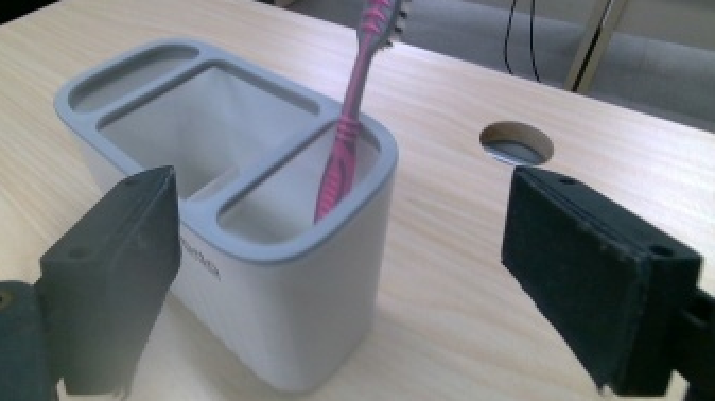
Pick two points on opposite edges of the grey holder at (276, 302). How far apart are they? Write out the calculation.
True size ~ 16.9 cm
Edges: (124, 55), (372, 303)
Size in the image = sqrt((372 - 124)**2 + (303 - 55)**2) = 351 px
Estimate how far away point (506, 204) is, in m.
0.29
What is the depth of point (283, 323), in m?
0.16
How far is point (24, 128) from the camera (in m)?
0.38
